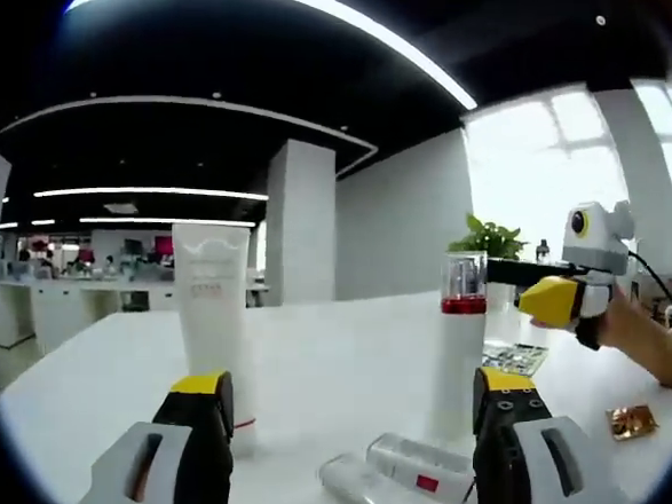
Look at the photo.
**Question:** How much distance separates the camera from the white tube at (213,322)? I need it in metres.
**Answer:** 0.149 m

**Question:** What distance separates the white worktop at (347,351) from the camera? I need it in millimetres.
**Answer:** 435 mm

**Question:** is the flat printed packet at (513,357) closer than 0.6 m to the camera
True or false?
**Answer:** true

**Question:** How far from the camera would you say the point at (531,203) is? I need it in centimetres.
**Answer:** 175.4 cm

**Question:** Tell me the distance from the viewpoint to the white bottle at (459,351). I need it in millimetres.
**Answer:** 156 mm

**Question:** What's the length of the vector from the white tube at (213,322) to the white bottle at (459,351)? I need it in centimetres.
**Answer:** 18.2 cm

